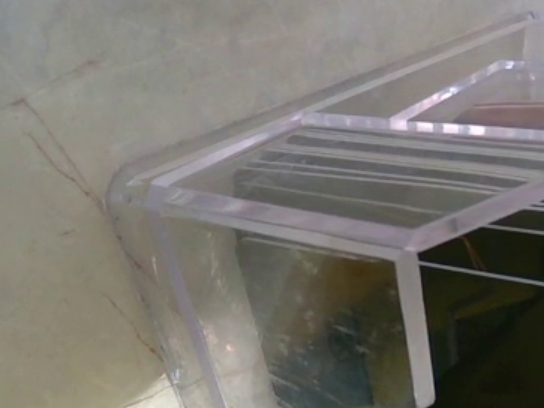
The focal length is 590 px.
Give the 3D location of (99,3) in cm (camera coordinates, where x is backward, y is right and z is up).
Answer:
(-8.1, -2.3, 2.6)

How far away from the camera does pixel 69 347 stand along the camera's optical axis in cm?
9.2

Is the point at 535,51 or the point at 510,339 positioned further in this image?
the point at 535,51

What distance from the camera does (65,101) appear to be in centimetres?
8.2

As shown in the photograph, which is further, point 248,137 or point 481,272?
point 248,137

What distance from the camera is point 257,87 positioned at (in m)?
0.10

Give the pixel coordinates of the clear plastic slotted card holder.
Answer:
[295,299]

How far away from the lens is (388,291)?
6.9 centimetres

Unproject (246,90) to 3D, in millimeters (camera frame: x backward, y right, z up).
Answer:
(-95, -4, 18)

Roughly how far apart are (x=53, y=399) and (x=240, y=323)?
31 millimetres

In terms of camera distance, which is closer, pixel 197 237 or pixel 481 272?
pixel 481 272

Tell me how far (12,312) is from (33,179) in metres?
0.02

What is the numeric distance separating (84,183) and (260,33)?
3.5cm

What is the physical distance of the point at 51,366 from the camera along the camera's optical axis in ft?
0.30

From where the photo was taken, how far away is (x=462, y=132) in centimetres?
8.5

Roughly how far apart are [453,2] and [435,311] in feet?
0.21

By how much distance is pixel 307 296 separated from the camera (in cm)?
8.2

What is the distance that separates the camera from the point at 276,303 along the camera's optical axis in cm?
9.0
